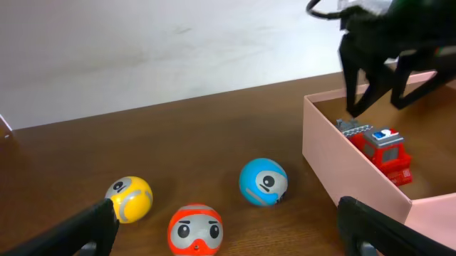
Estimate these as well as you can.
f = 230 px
Question: If this photo were rotated 180 degrees, which side of the yellow ball at x=129, y=193 would the blue ball at x=263, y=180 be on: right or left?
Answer: Left

Question: To find the blue ball at x=263, y=180 in the image after spotting the yellow ball at x=129, y=193, should I look left or right?
Answer: Right

